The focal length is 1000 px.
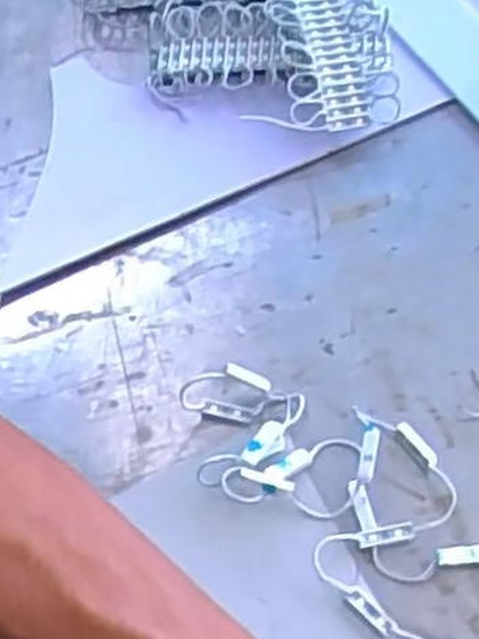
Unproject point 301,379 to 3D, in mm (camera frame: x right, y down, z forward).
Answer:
(32, 31, 519)

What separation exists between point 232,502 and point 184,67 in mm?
275

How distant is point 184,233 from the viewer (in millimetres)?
563

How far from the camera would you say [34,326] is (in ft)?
1.787

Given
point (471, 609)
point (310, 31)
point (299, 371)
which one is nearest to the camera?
point (471, 609)

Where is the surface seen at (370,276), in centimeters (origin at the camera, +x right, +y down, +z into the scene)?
(7.1, -2.3, 54.3)

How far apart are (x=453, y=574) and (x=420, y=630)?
30mm

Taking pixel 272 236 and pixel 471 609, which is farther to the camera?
pixel 272 236

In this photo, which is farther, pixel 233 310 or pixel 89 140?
pixel 89 140

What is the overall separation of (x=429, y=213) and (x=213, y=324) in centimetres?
13.9

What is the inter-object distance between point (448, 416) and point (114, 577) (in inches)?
9.12

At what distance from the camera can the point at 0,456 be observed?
322 millimetres

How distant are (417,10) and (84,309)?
281 mm

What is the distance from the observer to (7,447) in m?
0.327

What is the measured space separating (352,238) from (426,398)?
0.343 ft

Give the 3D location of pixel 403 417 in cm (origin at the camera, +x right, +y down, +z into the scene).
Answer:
(8.3, 4.9, 50.3)

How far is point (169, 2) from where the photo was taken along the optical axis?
0.623 m

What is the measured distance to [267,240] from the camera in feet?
1.825

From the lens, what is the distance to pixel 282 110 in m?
0.566

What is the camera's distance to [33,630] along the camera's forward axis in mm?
315

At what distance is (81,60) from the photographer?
0.618 meters

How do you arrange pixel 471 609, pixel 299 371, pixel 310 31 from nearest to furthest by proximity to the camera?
1. pixel 471 609
2. pixel 299 371
3. pixel 310 31

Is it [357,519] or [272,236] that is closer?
[357,519]
